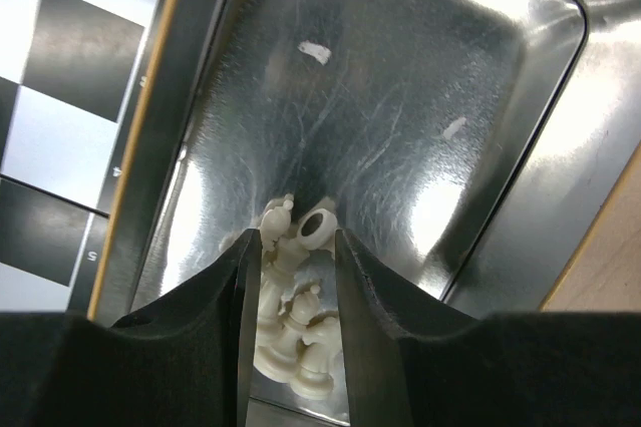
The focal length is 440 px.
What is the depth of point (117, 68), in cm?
13.4
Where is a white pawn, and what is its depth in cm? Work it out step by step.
Pixel: (274, 361)
Endpoints: (270, 378), (298, 294)
Span in the image = sqrt((298 - 270)^2 + (378 - 294)^2) = 89 px
Actual span ≈ 3.4 cm
Distance = focal length * actual span / span in the image = 440 * 3.4 / 89 = 16.8 cm
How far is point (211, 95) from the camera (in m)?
0.149
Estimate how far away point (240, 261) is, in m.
0.109
